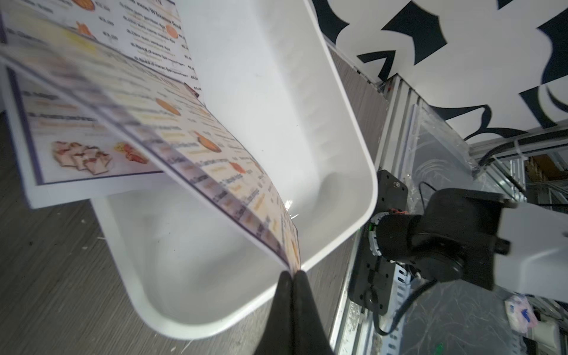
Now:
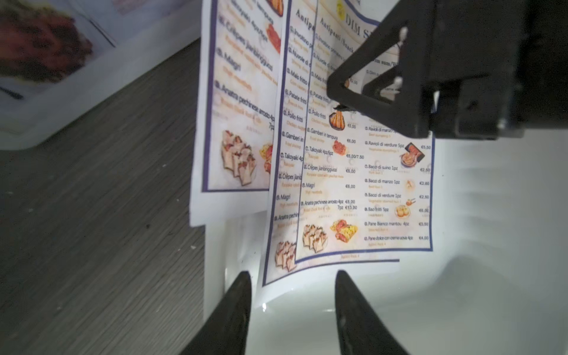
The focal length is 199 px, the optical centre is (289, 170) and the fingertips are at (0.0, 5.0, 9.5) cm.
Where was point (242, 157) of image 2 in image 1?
[87, 155]
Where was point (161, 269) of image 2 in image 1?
[55, 275]
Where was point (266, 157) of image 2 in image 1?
[126, 150]
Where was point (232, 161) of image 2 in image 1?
[72, 160]
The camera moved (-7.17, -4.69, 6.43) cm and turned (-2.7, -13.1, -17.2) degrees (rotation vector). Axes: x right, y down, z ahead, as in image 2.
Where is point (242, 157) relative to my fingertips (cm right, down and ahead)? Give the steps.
Match in image 1: (87, 155)
Lens distortion: small
Without the rotation = (87, 155) rotated by (2.7, 13.1, 17.2) degrees = (173, 105)
Shift in x = 173 - 242 = -69 px
Pixels from centre = 173 - 289 = -116 px
Depth = (focal length * move right - pixels from centre * move ahead) / shift = (199 * (-7.17) - (-116) * 6.43) / (-69) = (-1426.83 - (-745.88)) / (-69) = -680.95 / (-69) = 9.9 cm
Right of the camera = (x - centre x) * depth / focal length = (242 - 289) * 9.9 / 199 = -2.3 cm
Down from the camera = (y - centre y) * depth / focal length = (157 - 170) * 9.9 / 199 = -0.6 cm
Offset = (right, down, depth) - fingertips = (-2.3, -0.6, 9.9) - (0.0, 5.0, 9.5) = (-2.3, -5.6, 0.4) cm
Is that point where the fingertips would close? no
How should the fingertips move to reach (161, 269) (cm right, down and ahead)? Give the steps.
Match in image 1: (55, 275)
Lens distortion: small
Without the rotation = (55, 275) rotated by (2.7, 13.1, 17.2) degrees = (130, 192)
Shift in y = 192 - 269 = -77 px
Pixels from centre = 192 - 170 = 22 px
Depth = (focal length * move down - pixels from centre * move ahead) / shift = (199 * (-4.69) - 22 * 6.43) / (-77) = (-933.31 - 141.46) / (-77) = -1074.77 / (-77) = 14.0 cm
Right of the camera ~ -9.1 cm
Down from the camera ~ 6.5 cm
Offset = (right, down, depth) - fingertips = (-9.1, 6.5, 14.0) - (0.0, 5.0, 9.5) = (-9.1, 1.5, 4.5) cm
Is that point where the fingertips would close? no
